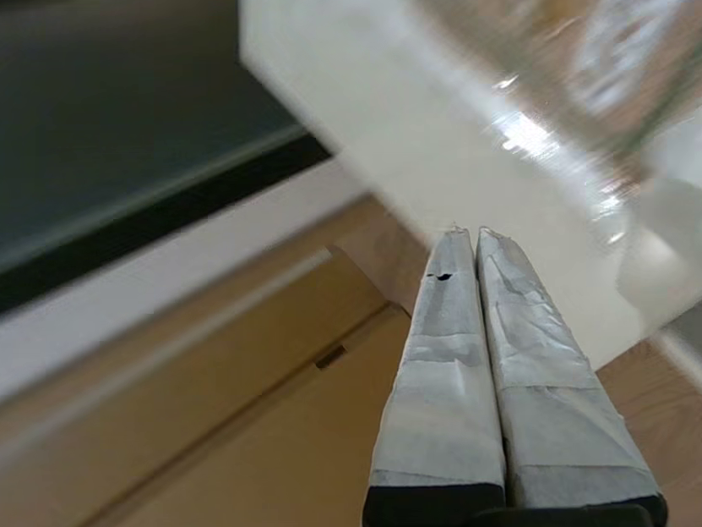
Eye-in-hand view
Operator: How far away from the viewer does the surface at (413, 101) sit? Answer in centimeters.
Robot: Maybe 31.2 centimeters.
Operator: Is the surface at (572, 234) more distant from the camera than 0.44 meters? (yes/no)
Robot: no
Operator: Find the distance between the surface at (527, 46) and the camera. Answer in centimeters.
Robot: 23.6 centimeters, roughly.
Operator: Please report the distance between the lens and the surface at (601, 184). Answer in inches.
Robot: It's roughly 9.6 inches from the lens.
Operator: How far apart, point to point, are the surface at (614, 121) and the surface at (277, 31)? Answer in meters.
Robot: Straight line: 0.237 meters.
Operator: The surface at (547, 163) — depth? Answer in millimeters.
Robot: I'd estimate 262 millimeters.
